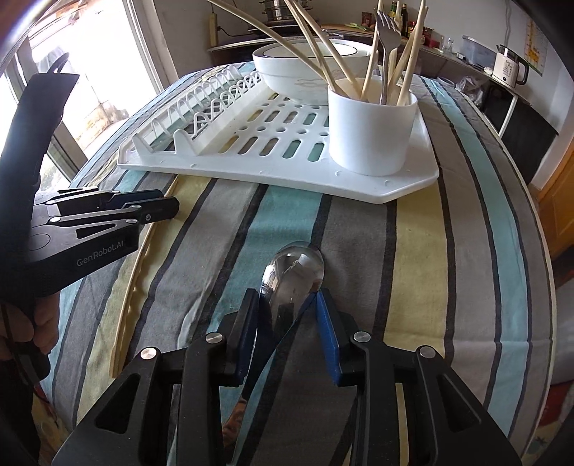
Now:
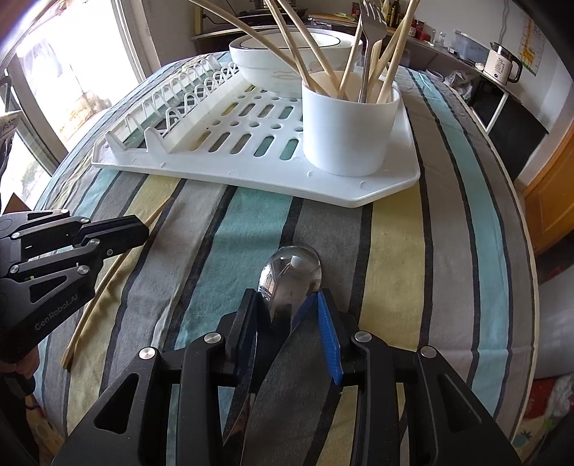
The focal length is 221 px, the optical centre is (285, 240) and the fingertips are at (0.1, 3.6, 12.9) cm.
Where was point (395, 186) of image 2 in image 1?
[417, 183]
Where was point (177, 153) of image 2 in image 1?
[206, 155]
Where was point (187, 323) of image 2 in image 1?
[219, 315]
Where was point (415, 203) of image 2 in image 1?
[435, 201]
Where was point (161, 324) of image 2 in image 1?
[191, 317]
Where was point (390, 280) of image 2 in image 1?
[416, 272]
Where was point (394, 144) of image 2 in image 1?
[413, 146]
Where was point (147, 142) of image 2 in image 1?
[176, 144]
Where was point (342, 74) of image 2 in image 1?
[363, 81]
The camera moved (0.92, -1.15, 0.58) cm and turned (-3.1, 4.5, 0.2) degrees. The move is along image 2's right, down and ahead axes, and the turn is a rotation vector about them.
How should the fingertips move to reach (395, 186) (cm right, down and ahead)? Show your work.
In image 1: (417, 183)
Lens distortion: too large to triangulate
Depth by eye ≈ 13.6 cm
Right of the camera ≈ 7.6 cm
Down from the camera ≈ -3.8 cm
From the fingertips = (right, down, depth) − fingertips = (7.6, -3.8, 13.6) − (0.1, 3.6, 12.9) = (7.5, -7.4, 0.7) cm
Between the fingers? no
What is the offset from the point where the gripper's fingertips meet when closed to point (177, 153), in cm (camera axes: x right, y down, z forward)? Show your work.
In image 1: (206, 155)
Lens distortion: too large to triangulate
Depth by eye ≈ 17.7 cm
Right of the camera ≈ -10.1 cm
Down from the camera ≈ -8.2 cm
From the fingertips = (right, down, depth) − fingertips = (-10.1, -8.2, 17.7) − (0.1, 3.6, 12.9) = (-10.2, -11.8, 4.8) cm
Between the fingers? no
